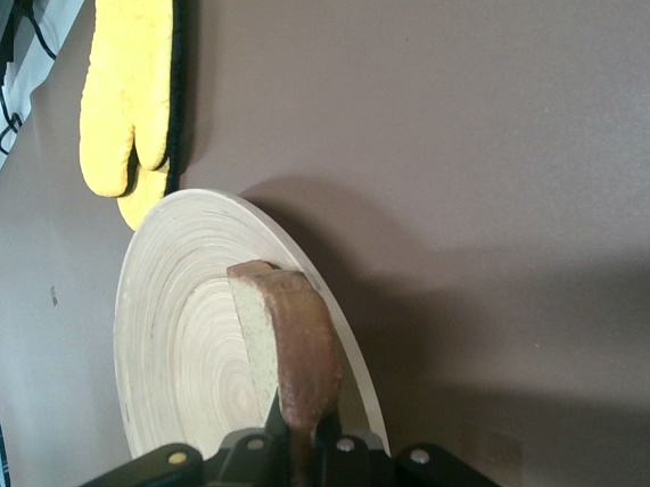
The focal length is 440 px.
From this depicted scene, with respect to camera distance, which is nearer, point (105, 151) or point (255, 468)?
point (255, 468)

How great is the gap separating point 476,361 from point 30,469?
1048 millimetres

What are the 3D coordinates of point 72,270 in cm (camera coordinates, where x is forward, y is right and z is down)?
(59.1, -33.5, 3.6)

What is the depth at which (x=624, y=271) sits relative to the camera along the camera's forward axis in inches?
6.05

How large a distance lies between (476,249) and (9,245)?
936mm

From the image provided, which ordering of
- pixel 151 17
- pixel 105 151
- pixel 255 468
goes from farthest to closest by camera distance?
pixel 105 151
pixel 151 17
pixel 255 468

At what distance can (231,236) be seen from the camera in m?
0.270

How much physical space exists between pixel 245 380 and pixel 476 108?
22.5 centimetres

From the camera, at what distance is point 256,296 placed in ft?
0.614

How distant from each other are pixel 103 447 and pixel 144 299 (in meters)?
0.335

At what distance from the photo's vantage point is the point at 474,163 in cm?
19.1

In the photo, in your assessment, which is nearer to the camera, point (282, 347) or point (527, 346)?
point (282, 347)

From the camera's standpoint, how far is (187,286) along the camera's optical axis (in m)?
0.330

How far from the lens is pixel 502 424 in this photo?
18.9cm

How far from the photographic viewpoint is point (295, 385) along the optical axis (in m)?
0.137

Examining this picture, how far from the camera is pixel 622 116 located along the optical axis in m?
0.152

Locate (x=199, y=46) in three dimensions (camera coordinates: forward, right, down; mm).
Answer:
(336, -94, -148)

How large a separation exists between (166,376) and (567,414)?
301mm

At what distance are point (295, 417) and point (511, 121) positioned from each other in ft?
0.464

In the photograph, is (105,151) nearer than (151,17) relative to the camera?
No

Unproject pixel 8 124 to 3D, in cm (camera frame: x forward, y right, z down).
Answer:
(76.9, -53.9, -20.2)

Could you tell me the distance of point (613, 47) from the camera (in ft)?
0.500

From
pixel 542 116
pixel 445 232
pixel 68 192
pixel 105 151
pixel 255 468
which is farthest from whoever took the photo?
pixel 68 192
